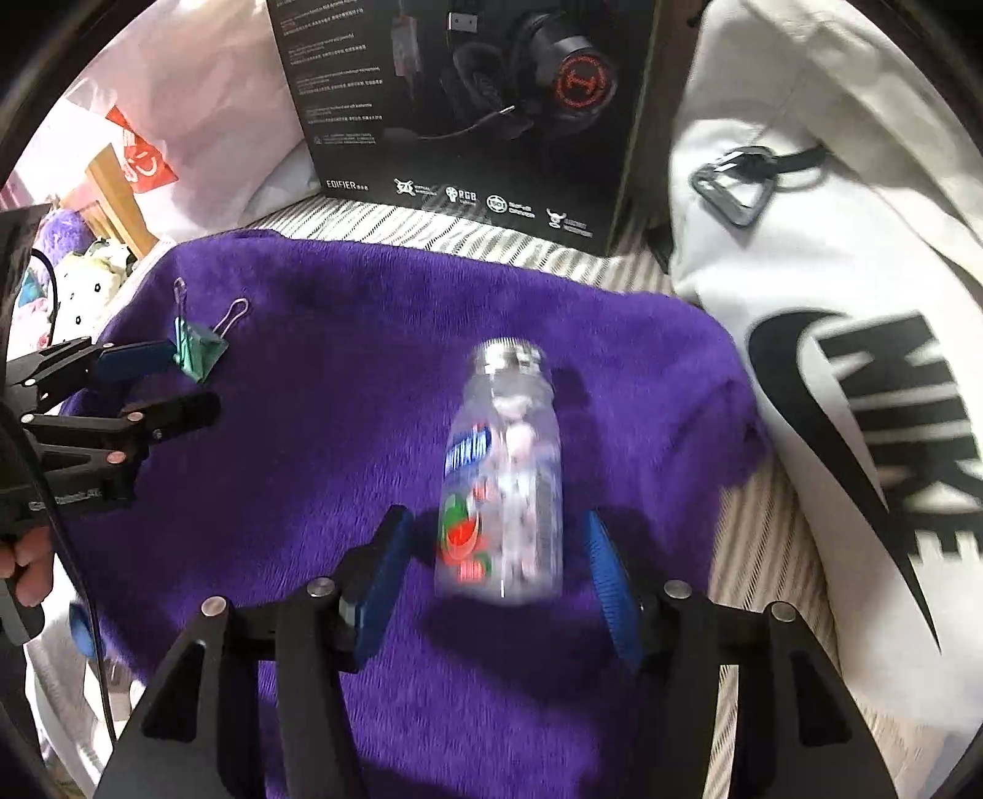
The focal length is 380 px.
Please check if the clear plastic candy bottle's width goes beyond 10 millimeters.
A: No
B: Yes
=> B: Yes
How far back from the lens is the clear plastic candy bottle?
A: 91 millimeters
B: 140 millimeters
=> A: 91 millimeters
